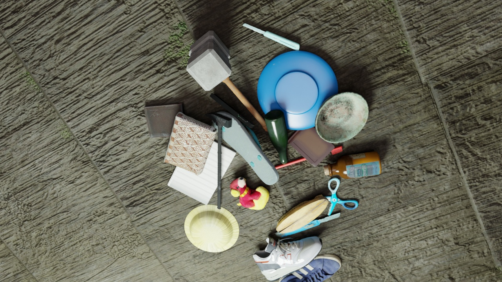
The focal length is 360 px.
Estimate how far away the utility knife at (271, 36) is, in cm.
96.8
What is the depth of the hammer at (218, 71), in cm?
98.1
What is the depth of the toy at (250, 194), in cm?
111.8
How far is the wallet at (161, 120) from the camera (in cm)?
107.3
